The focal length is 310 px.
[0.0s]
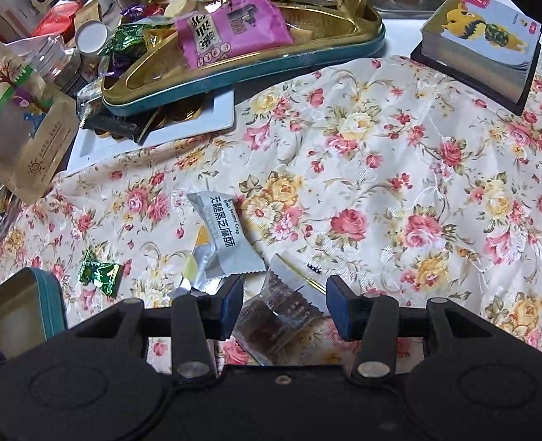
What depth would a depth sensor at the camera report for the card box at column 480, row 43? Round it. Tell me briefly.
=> Approximately 0.20 m.
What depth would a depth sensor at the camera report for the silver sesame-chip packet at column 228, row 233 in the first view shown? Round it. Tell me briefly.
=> The depth is 0.21 m.
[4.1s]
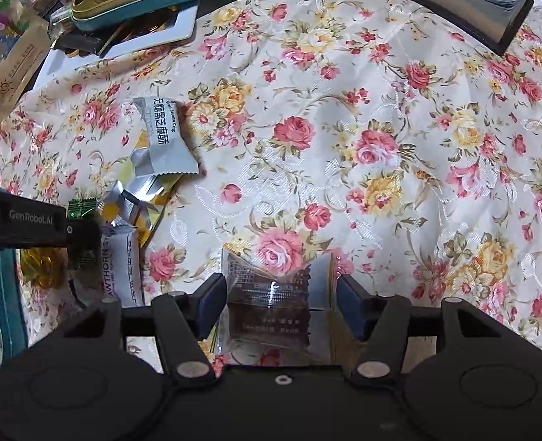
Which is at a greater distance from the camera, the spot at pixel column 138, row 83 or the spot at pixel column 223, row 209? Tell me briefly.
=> It would be the spot at pixel column 138, row 83.
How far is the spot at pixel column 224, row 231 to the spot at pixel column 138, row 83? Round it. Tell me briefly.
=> My estimate is 0.16 m.
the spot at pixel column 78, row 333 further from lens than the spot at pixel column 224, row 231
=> No.
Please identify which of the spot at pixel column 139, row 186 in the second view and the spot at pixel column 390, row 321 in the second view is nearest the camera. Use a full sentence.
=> The spot at pixel column 390, row 321 in the second view sits closer.
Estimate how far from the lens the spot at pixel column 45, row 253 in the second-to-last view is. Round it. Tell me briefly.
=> About 0.31 m.
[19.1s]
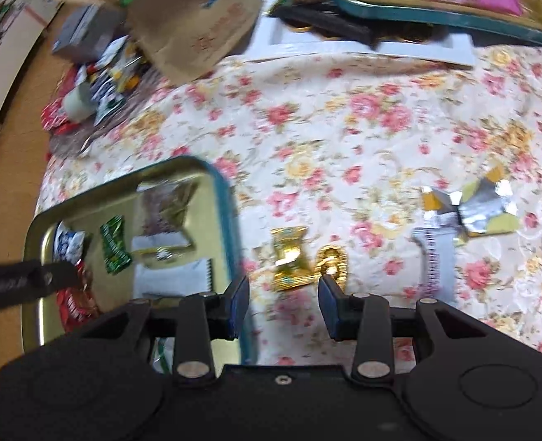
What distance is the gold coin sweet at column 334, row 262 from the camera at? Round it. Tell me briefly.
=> 0.22 m.
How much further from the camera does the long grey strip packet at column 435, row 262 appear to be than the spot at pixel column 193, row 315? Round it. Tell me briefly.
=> Roughly 0.11 m.
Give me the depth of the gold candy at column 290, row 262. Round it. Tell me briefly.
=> I'd estimate 0.23 m.
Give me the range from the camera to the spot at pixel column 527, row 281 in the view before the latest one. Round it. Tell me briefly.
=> It's roughly 0.15 m from the lens.
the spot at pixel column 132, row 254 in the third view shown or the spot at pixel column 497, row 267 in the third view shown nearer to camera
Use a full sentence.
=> The spot at pixel column 497, row 267 in the third view shown is closest.
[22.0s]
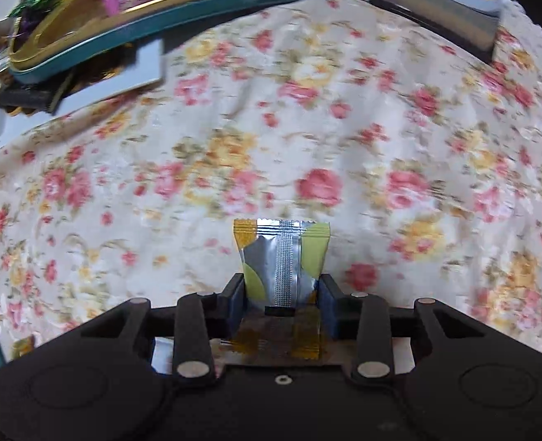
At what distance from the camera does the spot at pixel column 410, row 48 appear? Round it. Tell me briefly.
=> Maybe 0.19 m.
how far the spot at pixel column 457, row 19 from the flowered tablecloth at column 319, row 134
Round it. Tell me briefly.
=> Straight line: 0.17 m.
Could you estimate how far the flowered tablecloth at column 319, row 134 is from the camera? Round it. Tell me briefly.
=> 0.18 m from the camera.
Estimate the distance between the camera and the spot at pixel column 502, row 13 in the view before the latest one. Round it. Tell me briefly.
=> It's roughly 0.18 m from the lens.
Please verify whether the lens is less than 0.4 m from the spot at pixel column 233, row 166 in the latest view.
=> Yes.
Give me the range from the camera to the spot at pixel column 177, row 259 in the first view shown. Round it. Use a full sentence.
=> The camera is 0.25 m from the spot at pixel column 177, row 259 in the first view shown.
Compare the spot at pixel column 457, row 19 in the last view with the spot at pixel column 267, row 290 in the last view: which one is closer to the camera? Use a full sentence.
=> The spot at pixel column 267, row 290 in the last view is closer to the camera.
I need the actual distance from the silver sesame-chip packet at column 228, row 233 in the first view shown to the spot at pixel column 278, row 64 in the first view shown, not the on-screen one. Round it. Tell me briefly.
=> Best guess: 0.16 m.
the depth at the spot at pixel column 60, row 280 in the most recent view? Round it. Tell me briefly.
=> That's 0.18 m.
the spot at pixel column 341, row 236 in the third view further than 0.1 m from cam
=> Yes.
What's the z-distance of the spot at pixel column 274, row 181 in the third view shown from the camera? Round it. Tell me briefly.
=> Maybe 0.26 m.
